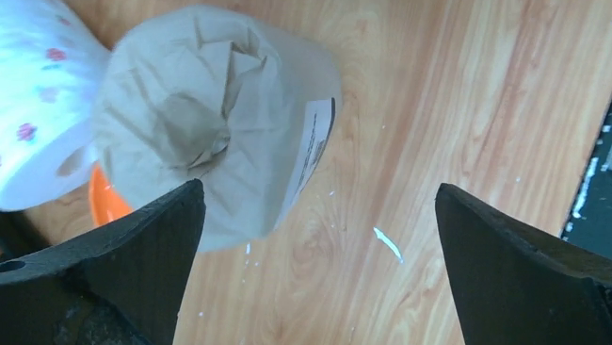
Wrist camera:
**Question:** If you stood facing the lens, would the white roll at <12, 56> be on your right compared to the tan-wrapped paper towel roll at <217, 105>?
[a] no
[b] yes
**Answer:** [b] yes

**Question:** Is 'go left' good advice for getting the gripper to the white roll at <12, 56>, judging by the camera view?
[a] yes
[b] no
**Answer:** [a] yes

